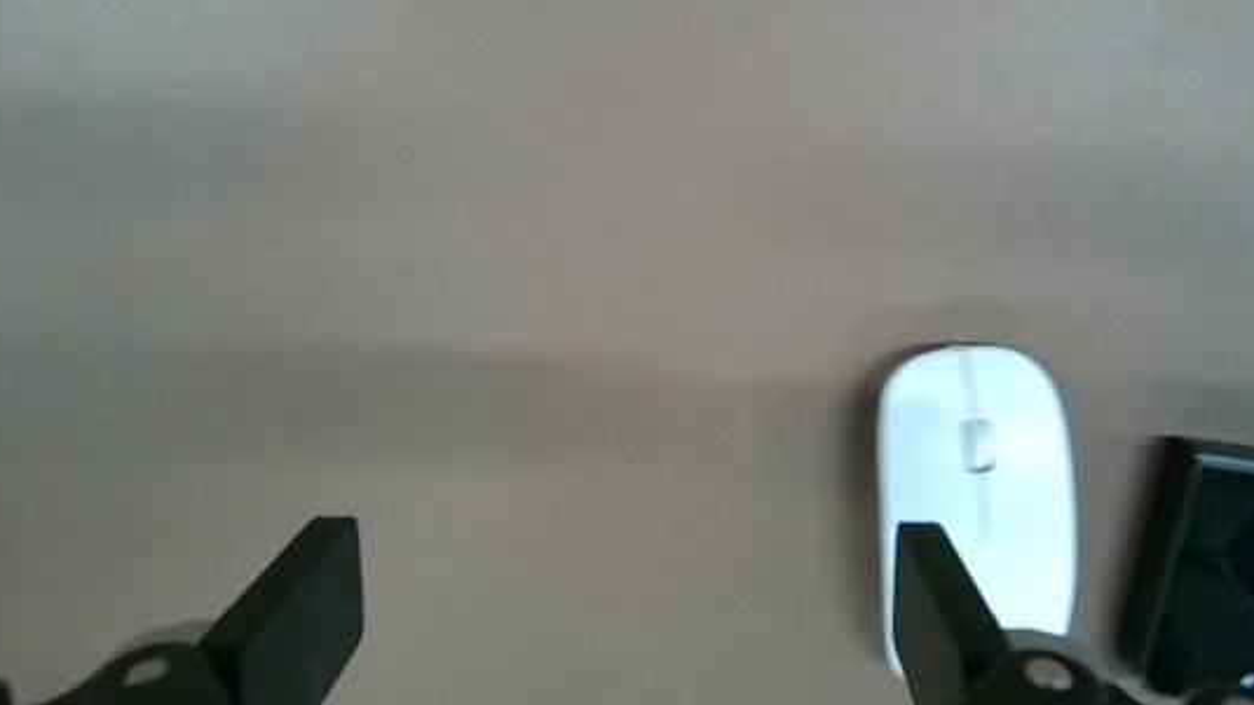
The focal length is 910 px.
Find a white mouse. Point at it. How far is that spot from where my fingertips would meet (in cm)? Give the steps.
Where the fingertips would meet: at (627, 573), depth ≈ 16.4 cm
White mouse: at (971, 429), depth ≈ 26.8 cm
Ahead = object depth - fingertip depth = 26.8 - 16.4 = 10.4 cm
Right of the fingertips ≈ 9.5 cm
Down from the fingertips ≈ -0.3 cm
Distance = √(ahead² + right² + down²) = √(10.4² + 9.5² + (-0.3)²) = 14.1 cm
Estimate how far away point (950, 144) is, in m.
0.274
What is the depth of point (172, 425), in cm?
27.8
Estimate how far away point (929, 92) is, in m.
0.272
